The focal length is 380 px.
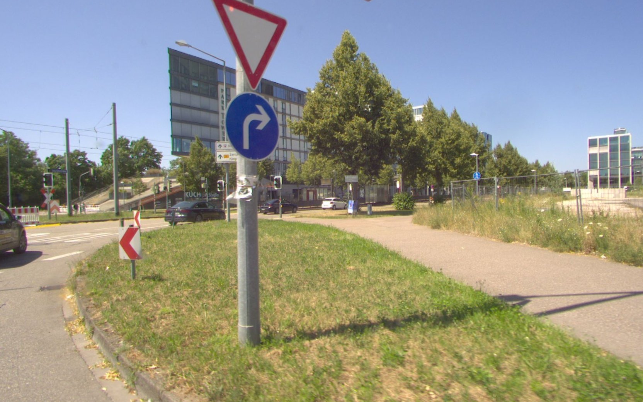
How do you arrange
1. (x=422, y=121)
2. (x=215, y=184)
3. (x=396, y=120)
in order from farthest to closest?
(x=215, y=184), (x=422, y=121), (x=396, y=120)

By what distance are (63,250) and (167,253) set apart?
4.53 meters

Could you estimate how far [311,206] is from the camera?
46394 millimetres

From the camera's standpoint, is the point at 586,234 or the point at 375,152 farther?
the point at 375,152

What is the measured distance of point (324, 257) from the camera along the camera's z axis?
8.58m

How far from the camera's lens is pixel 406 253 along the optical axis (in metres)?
9.91

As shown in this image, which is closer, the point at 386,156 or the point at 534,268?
the point at 534,268

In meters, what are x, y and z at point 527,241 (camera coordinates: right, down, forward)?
(5.69, 1.07, 10.30)

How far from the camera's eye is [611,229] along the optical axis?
9225 millimetres

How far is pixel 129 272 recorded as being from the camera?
22.0 ft

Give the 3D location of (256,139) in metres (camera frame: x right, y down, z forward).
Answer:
(-0.61, -0.56, 3.60)

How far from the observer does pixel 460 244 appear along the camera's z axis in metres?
11.0

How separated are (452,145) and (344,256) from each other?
4037 centimetres

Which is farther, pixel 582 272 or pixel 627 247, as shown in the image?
pixel 627 247

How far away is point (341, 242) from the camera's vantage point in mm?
11417

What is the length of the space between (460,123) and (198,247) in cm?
5168

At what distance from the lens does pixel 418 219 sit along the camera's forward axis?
18397 mm

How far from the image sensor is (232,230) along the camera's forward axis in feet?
55.4

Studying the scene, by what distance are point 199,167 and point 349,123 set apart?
38.9 m

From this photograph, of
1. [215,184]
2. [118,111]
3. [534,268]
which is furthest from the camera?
[215,184]

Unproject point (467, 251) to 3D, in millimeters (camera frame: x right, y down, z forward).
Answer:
(3805, 1248, 9767)

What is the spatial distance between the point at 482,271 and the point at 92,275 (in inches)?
278

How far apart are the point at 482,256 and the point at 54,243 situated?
13740 millimetres
